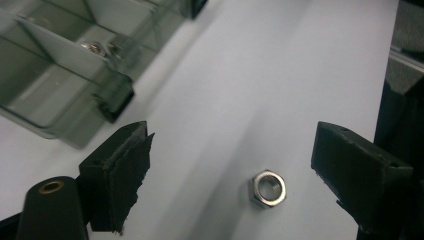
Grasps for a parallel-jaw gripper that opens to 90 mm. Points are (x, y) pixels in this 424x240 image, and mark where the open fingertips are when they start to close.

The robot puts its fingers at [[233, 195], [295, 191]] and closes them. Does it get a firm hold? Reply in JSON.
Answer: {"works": true}

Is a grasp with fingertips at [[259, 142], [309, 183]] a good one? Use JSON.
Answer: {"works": false, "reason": "misses"}

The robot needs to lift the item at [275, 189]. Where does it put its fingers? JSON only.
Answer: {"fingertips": [[252, 158], [277, 226]]}

